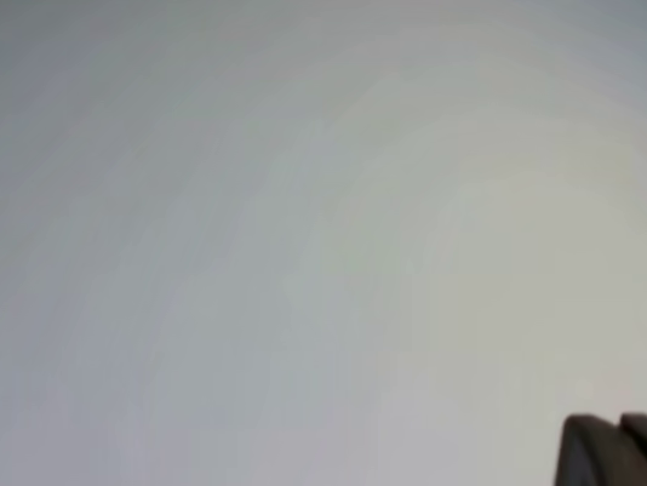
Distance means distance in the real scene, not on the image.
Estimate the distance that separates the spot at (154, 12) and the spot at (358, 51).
10.4 centimetres.
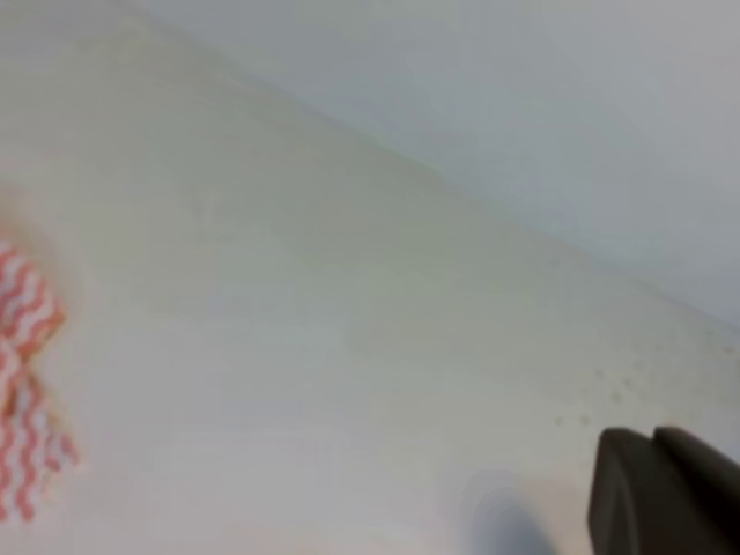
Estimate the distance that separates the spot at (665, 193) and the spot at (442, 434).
31.1 centimetres.
